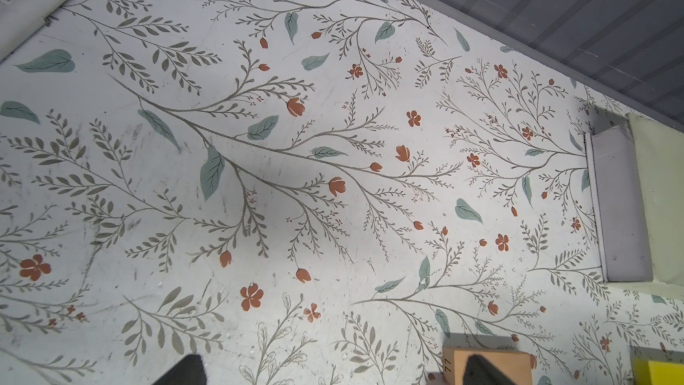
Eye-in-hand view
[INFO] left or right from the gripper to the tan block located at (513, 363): right
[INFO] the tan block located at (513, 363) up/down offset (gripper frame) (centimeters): 11.5 down
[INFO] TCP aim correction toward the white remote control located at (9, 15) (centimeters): 21.1 to the left; 11.5 up
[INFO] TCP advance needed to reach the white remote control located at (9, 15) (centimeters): 15.1
